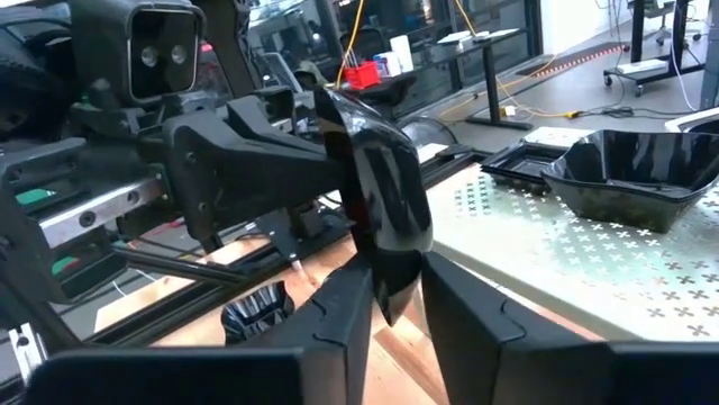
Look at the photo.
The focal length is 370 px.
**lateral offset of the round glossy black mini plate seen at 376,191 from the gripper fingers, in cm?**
Roughly 0.8 centimetres to the left for the round glossy black mini plate seen at 376,191.

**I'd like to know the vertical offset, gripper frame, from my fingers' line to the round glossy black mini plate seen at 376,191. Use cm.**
Jog 2.3 centimetres up.

